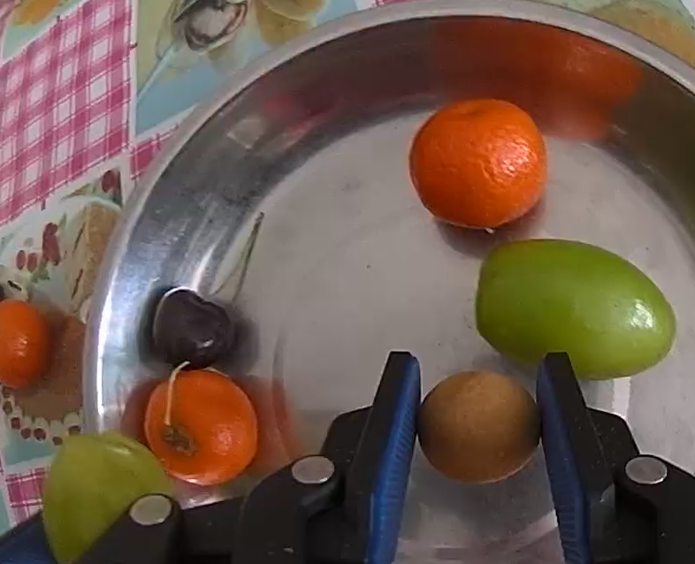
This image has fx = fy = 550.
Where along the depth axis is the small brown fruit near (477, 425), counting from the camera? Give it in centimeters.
The depth is 11cm.

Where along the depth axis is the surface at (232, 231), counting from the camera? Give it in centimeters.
The depth is 20cm.

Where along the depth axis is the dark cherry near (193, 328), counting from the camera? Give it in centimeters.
The depth is 18cm.

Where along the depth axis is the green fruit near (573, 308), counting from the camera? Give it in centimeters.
The depth is 13cm.

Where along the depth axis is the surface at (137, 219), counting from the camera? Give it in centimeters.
The depth is 18cm.

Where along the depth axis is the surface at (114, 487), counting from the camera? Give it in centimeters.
The depth is 12cm.

